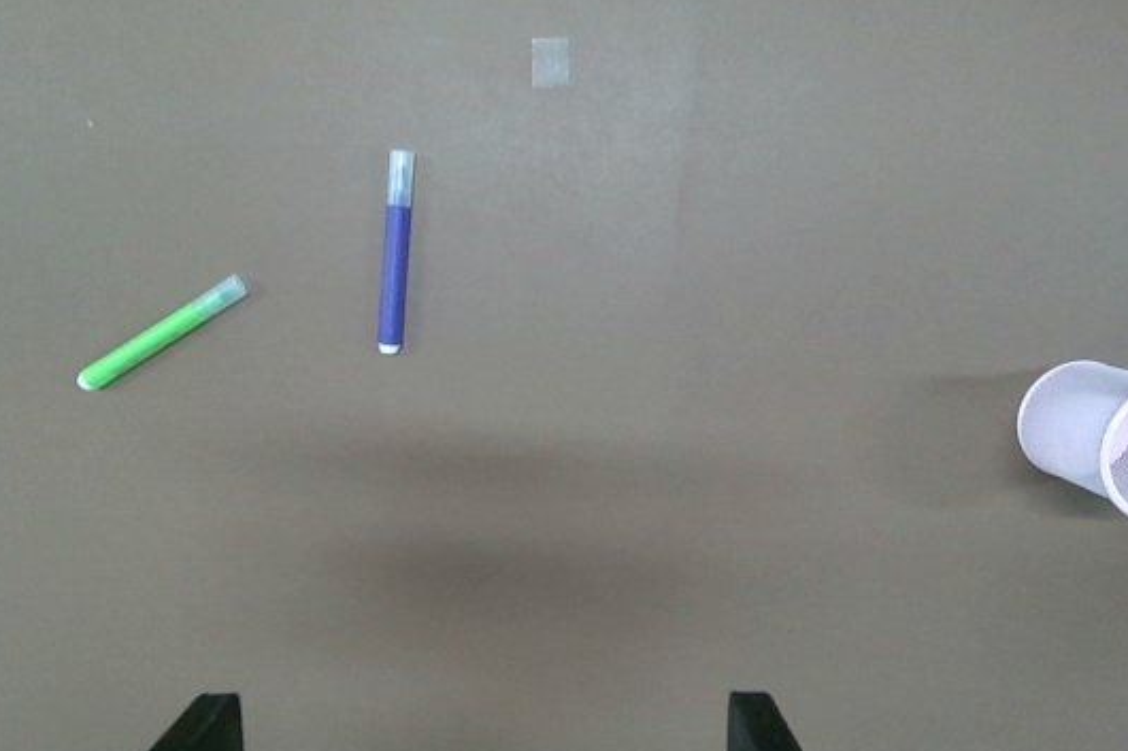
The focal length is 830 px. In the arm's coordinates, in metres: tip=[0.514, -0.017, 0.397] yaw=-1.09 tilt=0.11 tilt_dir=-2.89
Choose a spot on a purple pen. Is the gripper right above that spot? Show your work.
Purple pen: pixel (401, 158)
Spot straight below the gripper: (538, 378)
Offset right in the picture: about -0.086 m
Offset up in the picture: about 0.146 m
Picture right, in the arm's axes = (cos(yaw), sin(yaw)) = (cos(-1.09), sin(-1.09)) = (0.462, -0.887)
Picture up, in the arm's axes = (-sin(yaw), cos(yaw)) = (0.887, 0.462)
Move = offset right * picture right + offset up * picture up = -0.086 * (0.462, -0.887) + 0.146 * (0.887, 0.462) = (0.090, 0.144) m
New position = tip + move = (0.514, -0.017) + (0.090, 0.144) = (0.604, 0.127) m
Length of the move = sqrt(0.090^2 + 0.144^2) = 0.170 m
Lined up (within 0.02 m)? 0.170 >= 0.02, so no
